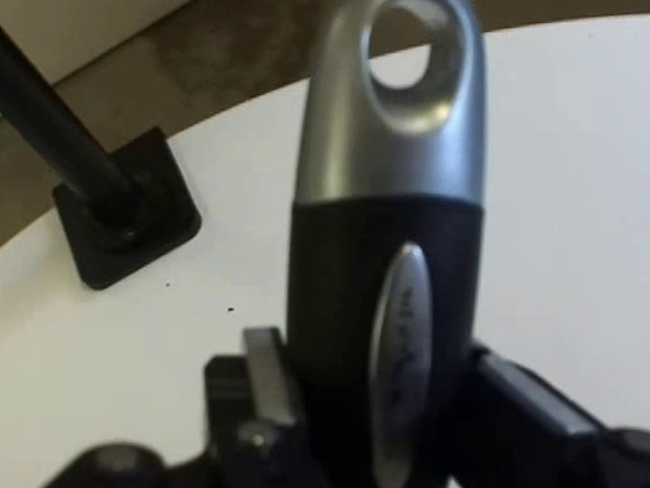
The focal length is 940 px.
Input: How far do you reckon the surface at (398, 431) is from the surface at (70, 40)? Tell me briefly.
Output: I get 171.9 cm.
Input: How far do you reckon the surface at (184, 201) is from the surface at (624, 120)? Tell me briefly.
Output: I get 23.0 cm.
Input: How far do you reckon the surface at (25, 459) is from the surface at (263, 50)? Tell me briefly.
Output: I get 128.3 cm.
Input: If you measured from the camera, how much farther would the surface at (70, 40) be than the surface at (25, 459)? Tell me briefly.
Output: 124.9 cm more distance.
